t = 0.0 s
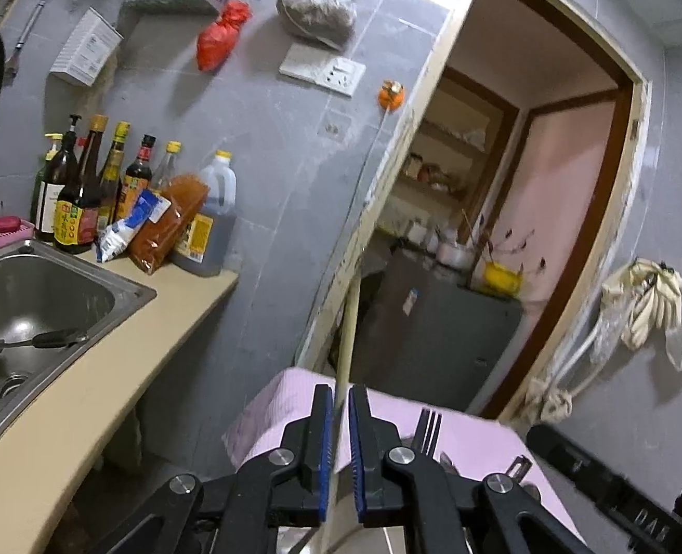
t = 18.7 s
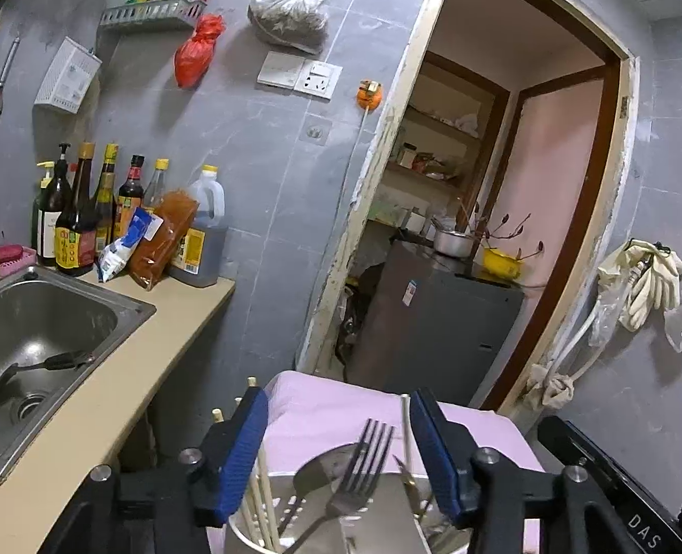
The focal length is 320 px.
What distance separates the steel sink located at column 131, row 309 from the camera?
about 1.5 feet
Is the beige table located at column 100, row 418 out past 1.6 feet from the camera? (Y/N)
N
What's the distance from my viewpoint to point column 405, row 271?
about 4.5 feet
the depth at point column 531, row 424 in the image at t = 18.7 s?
about 3.0 feet
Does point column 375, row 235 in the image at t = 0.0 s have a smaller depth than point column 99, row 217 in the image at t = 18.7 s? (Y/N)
N
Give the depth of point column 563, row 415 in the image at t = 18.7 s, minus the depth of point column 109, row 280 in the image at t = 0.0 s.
1.2 feet
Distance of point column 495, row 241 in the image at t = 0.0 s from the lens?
about 5.6 feet
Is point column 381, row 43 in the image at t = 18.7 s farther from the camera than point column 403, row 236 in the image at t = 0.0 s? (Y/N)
N
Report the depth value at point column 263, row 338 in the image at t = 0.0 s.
about 2.5 feet
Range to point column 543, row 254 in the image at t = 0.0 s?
about 4.1 feet
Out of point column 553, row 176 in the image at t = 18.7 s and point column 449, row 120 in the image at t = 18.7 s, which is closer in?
point column 553, row 176 in the image at t = 18.7 s
